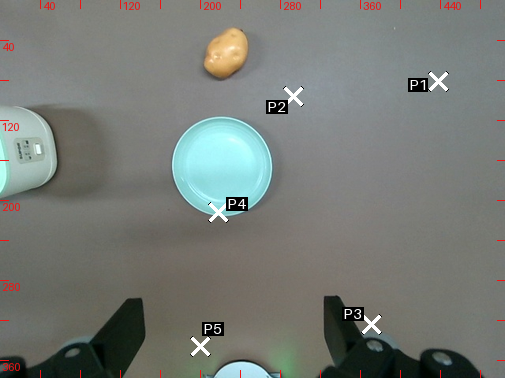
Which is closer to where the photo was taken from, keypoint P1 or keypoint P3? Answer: Keypoint P1
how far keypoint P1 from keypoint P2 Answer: 11.2 inches
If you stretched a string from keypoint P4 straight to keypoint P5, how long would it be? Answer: 13.4 inches
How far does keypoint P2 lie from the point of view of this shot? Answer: 23.5 inches
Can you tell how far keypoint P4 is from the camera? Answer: 24.5 inches
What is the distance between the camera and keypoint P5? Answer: 28.1 inches
